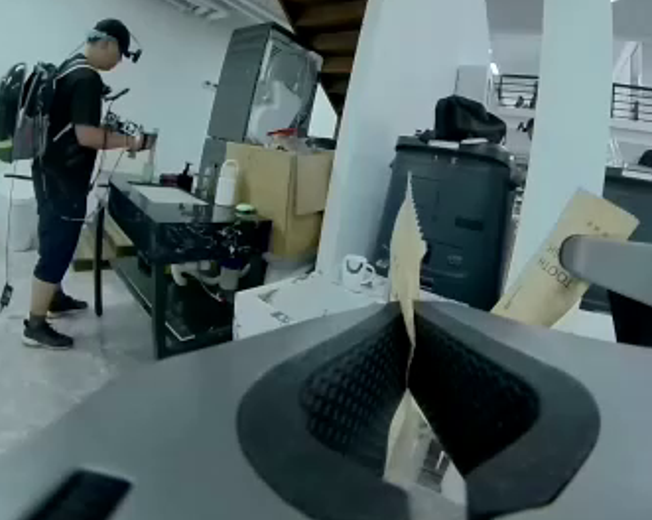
Along the viewing direction, how far away is the spot at <499, 142>? Tell me briefly.
Estimated at 119.8 centimeters.
Distance from camera: which is greater, the spot at <182, 89> or the spot at <544, 75>? Tell me briefly.
The spot at <182, 89> is more distant.
Please report the distance between the lens and the spot at <570, 64>. Tell me briefly.
51.6 centimeters, roughly.
Which sits in front relative to the camera, the spot at <290, 213> or the spot at <629, 260>? Tell me briefly.
The spot at <629, 260> is the nearer one.
Under 670 centimeters from the camera, the spot at <335, 95>?
Yes.
Give the 3D distance separating the spot at <570, 64> and the spot at <544, 75>. Tell me briefly.
Roughly 8.5 centimeters in a straight line.
Give an estimate of the distance between the spot at <335, 95> and the spot at <629, 260>. Tell me briefly.
Best guess: 339.8 centimeters.
